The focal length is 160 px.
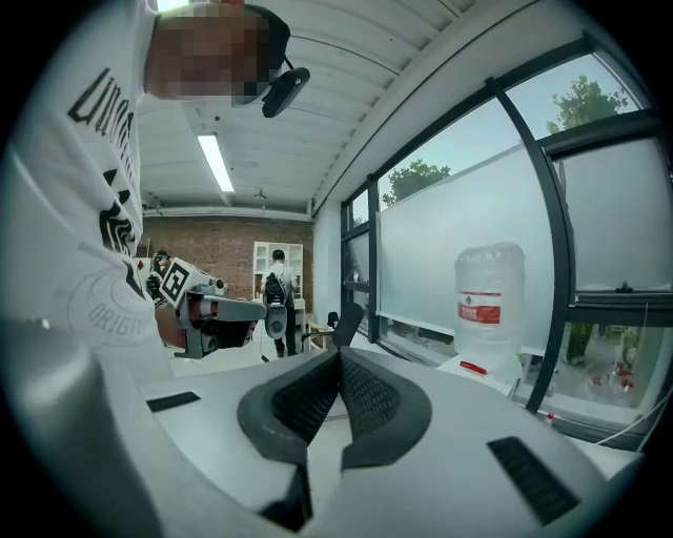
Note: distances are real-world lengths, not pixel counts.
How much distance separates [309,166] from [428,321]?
2.601 m

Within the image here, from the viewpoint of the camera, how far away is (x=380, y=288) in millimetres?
1936

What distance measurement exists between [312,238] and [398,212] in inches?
95.78

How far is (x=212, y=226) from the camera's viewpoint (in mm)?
2839

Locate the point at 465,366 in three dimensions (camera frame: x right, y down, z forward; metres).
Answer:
(0.468, 0.358, 0.447)

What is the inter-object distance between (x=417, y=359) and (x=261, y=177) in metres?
3.396

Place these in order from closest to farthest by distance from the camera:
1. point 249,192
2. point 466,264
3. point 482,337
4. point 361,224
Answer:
point 482,337 → point 466,264 → point 361,224 → point 249,192

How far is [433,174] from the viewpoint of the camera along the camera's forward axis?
1179 millimetres

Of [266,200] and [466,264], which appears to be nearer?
[466,264]

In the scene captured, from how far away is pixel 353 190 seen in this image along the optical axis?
2475 mm

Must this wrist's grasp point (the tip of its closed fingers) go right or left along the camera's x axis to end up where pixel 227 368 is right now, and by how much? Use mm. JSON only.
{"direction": "left", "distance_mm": 1495}

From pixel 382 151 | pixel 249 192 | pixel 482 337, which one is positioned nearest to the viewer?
pixel 482 337

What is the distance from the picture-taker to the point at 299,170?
2295mm

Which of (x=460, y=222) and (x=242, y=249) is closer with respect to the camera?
(x=460, y=222)

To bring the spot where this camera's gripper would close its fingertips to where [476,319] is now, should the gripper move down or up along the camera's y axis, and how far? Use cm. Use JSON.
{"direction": "down", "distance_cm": 11.3}

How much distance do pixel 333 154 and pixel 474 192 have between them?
1870mm

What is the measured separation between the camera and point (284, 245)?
3307 millimetres

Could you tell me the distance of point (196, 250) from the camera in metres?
2.682

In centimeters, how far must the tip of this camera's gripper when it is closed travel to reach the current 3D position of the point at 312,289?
355.6

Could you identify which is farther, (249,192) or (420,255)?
(249,192)

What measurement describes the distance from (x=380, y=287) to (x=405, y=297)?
428 mm

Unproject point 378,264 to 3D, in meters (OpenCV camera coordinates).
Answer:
(0.474, -0.079, 1.940)

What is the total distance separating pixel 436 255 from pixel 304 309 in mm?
2605

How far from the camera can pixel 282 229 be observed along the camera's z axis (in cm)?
345.8

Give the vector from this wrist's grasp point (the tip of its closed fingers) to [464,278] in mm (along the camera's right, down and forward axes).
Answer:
(463, -22, 389)

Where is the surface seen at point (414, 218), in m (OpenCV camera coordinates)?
(0.730, -0.514, 1.423)

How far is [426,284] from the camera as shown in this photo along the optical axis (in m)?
1.307
